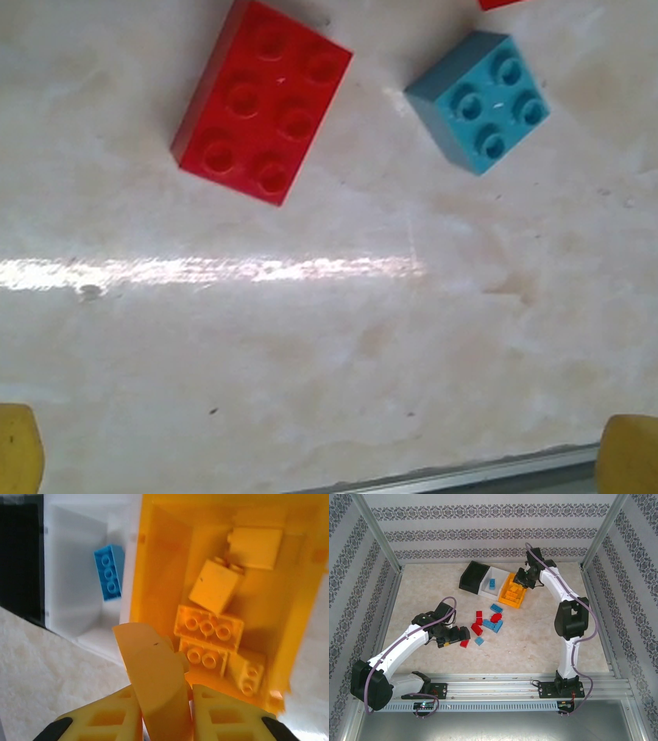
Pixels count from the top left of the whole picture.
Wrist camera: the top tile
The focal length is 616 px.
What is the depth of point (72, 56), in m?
0.161
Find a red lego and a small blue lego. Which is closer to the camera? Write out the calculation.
Red lego: pixel (261, 98), depth ≈ 15.9 cm
Small blue lego: pixel (479, 102), depth ≈ 18.2 cm
Comparison: 15.9 < 18.2
Answer: red lego
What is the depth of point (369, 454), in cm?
24.7
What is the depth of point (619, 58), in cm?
22.2
